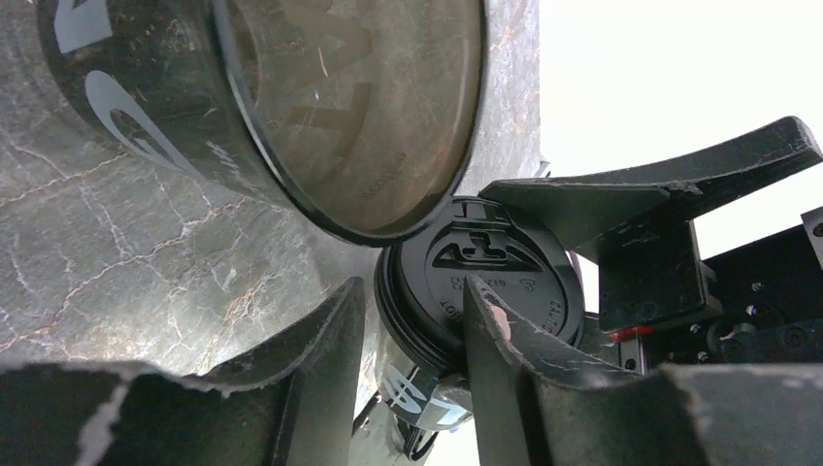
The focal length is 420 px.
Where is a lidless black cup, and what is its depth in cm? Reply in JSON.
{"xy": [344, 70], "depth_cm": 13.8}
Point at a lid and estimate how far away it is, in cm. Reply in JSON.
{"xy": [487, 242], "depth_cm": 17.9}
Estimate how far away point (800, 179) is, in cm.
44.6
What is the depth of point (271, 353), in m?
0.083
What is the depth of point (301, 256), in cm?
20.0
